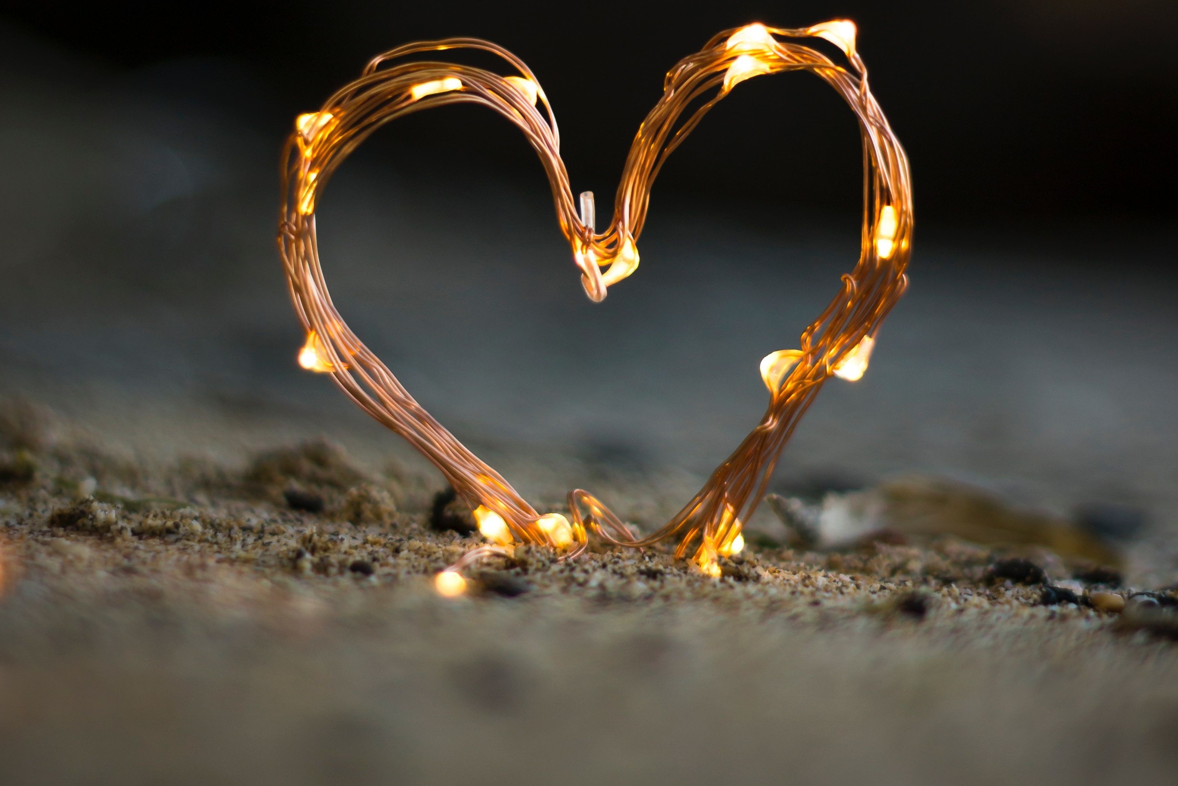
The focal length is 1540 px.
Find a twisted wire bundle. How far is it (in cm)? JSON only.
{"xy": [608, 258], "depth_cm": 19.8}
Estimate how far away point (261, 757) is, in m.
0.15
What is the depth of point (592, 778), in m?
0.15
